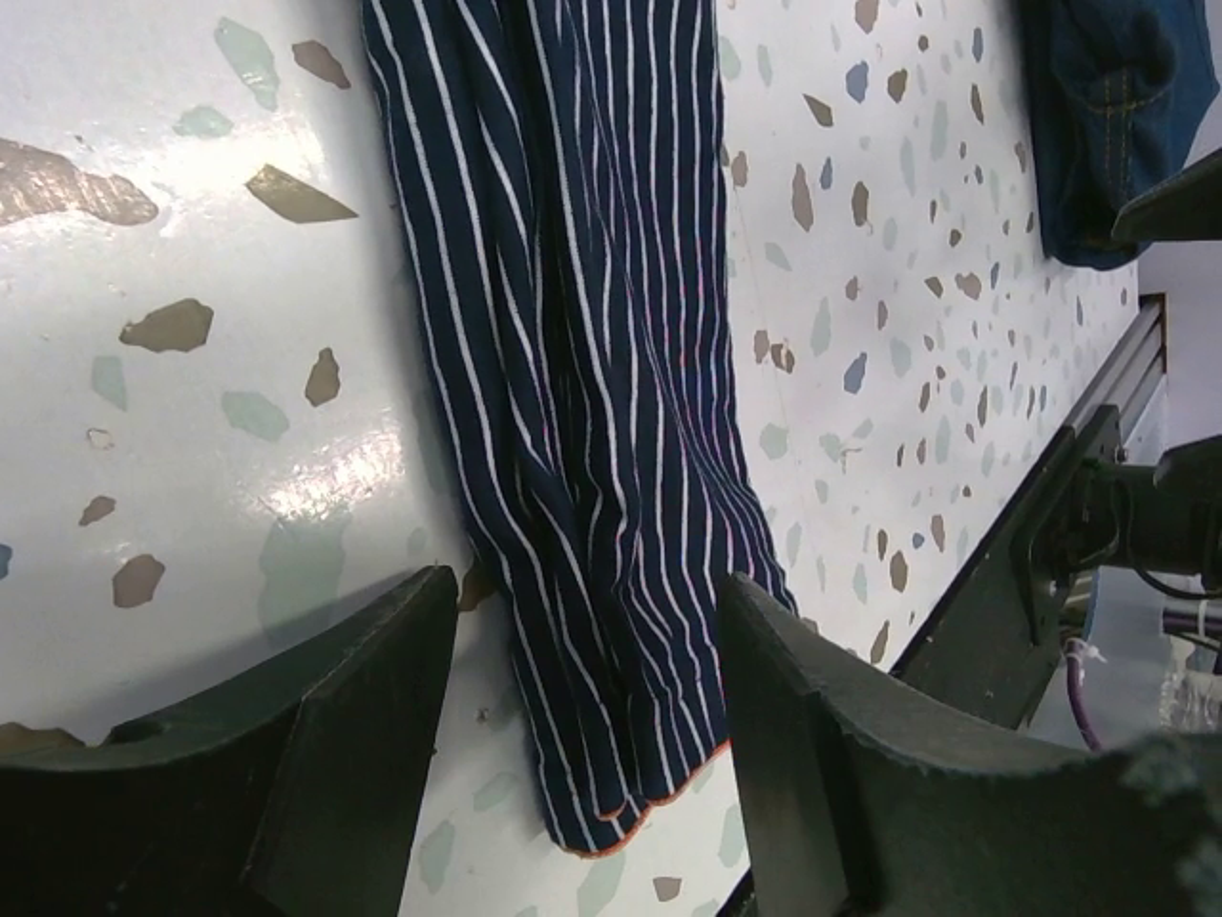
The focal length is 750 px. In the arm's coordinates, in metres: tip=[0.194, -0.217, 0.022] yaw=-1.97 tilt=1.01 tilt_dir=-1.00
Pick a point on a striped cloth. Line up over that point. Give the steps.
Striped cloth: at (554, 125)
Where the gripper would land: (572, 584)
Offset right in the picture ≈ -0.013 m
Offset up in the picture ≈ 0.085 m
Picture right, in the arm's axes = (cos(yaw), sin(yaw)) = (cos(-1.97), sin(-1.97)) = (-0.389, -0.921)
Picture up, in the arm's axes = (-sin(yaw), cos(yaw)) = (0.921, -0.389)
Move = offset right · picture right + offset up · picture up = -0.013 · (-0.389, -0.921) + 0.085 · (0.921, -0.389) = (0.083, -0.021) m
Target = tip + move = (0.194, -0.217) + (0.083, -0.021) = (0.277, -0.238) m
Length of the move = √(0.083² + (-0.021)²) = 0.086 m
Already lined up (within 0.02 m)? 0.086 ≥ 0.02, so no
